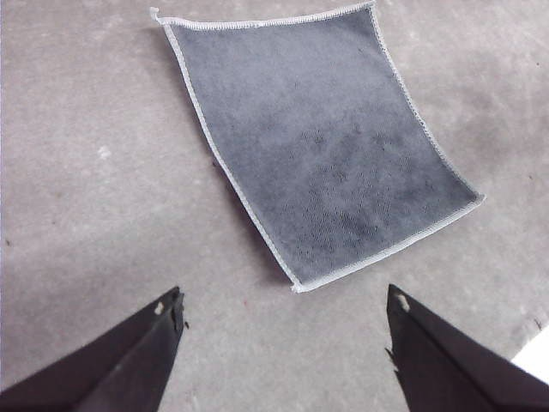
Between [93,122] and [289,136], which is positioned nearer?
[93,122]

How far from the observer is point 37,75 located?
29.2 cm

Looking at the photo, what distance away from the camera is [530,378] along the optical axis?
78mm

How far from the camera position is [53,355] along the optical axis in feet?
0.77

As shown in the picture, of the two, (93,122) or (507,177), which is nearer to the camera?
(93,122)

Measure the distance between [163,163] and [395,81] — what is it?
26.4cm

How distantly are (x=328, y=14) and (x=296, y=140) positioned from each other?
0.544 feet

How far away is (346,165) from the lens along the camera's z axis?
1.167 feet

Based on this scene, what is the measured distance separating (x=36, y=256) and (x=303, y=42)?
30.1cm

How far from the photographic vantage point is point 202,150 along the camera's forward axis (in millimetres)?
316

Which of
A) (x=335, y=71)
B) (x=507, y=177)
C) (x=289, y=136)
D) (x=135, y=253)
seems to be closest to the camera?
(x=135, y=253)

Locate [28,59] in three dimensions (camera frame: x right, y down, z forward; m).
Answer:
(-0.193, -0.110, 0.294)

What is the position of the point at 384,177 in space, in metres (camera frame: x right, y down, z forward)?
(0.093, -0.027, 0.366)

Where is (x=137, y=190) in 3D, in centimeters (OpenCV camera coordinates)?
(-10.9, -1.1, 28.7)

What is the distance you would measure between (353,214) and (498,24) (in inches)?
15.35

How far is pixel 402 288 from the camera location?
0.33 meters

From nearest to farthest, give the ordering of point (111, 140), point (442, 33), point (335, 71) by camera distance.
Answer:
point (111, 140) → point (335, 71) → point (442, 33)

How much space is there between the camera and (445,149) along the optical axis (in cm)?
41.0

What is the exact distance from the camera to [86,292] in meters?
0.25

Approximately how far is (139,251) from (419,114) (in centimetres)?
31.1

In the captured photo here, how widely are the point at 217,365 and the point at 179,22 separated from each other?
289mm

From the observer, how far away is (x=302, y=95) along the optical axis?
14.57 inches

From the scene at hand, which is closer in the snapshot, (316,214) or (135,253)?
(135,253)
